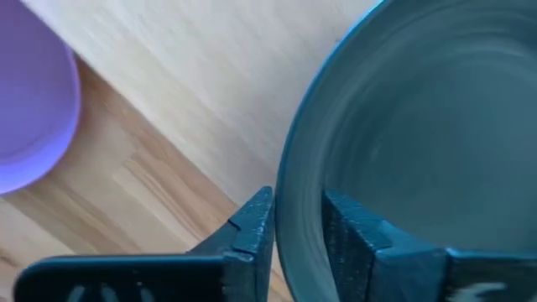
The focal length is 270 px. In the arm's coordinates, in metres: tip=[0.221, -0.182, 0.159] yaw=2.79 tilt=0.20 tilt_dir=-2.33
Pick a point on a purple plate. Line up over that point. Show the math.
Purple plate: at (39, 86)
Spot straight below the gripper: (300, 197)
Error right in the picture ≈ -0.213 m
Error up in the picture ≈ 0.052 m
Picture right, in the arm's axes = (cos(yaw), sin(yaw)) = (cos(2.79), sin(2.79)) = (-0.939, 0.344)
Picture up, in the arm's axes = (-sin(yaw), cos(yaw)) = (-0.344, -0.939)
Move = error right · picture right + error up · picture up = -0.213 · (-0.939, 0.344) + 0.052 · (-0.344, -0.939) = (0.182, -0.122) m
Goal = tip + move = (0.221, -0.182) + (0.182, -0.122) = (0.403, -0.304) m
Length of the move = √(0.182² + (-0.122)²) = 0.219 m
Lined up before moving (within 0.02 m)? 0.219 ≥ 0.02, so no
